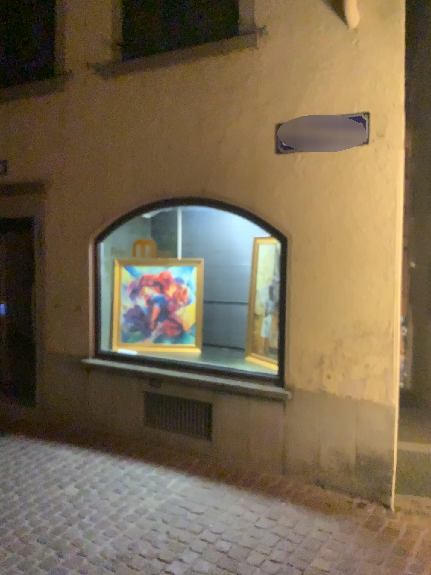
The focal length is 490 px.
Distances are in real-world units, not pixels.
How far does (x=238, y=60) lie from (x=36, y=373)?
3471 mm

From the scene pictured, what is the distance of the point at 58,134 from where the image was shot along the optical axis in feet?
15.1

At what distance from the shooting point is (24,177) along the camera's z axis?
16.0 ft

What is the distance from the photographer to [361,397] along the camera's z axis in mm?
3311

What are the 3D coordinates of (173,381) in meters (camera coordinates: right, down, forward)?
(-0.35, 0.84, 4.06)

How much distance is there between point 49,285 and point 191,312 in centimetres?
143

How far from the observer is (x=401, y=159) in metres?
3.11

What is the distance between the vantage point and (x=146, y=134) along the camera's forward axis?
413 centimetres

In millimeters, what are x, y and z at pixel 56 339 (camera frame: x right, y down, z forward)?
(-1555, 569, 4766)

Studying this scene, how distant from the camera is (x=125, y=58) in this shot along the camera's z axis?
4199mm

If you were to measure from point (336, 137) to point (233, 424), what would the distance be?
228 cm

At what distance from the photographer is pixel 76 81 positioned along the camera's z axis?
14.7ft

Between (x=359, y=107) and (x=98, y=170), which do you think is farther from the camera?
(x=98, y=170)

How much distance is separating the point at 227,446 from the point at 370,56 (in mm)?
3020

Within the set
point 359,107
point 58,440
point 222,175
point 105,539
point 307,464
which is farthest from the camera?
point 58,440

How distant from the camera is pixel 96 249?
4504mm

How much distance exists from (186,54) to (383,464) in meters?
3.40

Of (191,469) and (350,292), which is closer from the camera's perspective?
(350,292)

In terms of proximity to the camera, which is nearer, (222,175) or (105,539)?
(105,539)

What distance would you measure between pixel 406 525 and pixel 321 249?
6.06 feet

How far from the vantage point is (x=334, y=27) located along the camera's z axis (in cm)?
333

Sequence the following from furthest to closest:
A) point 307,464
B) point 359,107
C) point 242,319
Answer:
point 242,319 > point 307,464 > point 359,107

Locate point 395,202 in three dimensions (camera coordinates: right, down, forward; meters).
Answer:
(1.17, -0.51, 3.14)
